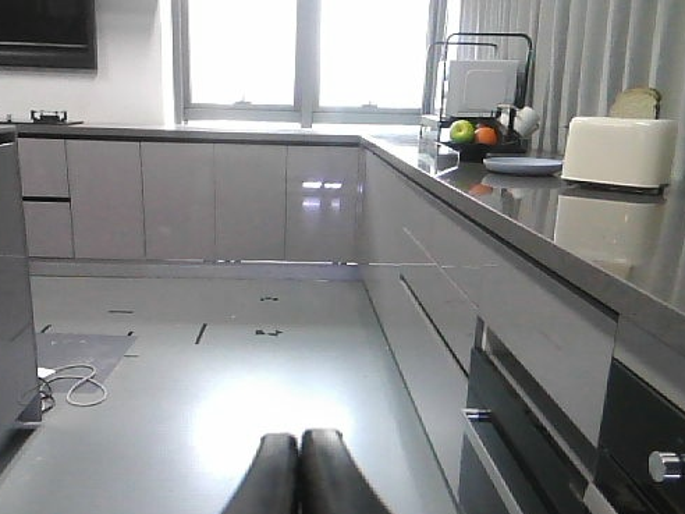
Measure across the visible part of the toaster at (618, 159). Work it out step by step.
Physical size: about 14.8 cm
Opposite edges: (617, 187), (620, 119)
Size in pixels = sqrt((620 - 617)^2 + (187 - 119)^2) = 68 px
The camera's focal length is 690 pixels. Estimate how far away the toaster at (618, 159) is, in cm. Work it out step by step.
Depth = focal length * physical size / size in pixels = 690 * 14.8 / 68 = 150.2 cm
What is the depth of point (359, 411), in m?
2.299
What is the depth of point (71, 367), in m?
2.647
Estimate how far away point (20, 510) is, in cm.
171.7
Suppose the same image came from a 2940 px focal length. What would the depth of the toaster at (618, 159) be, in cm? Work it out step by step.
Depth = focal length * physical size / size in pixels = 2940 * 14.8 / 68 = 639.9 cm
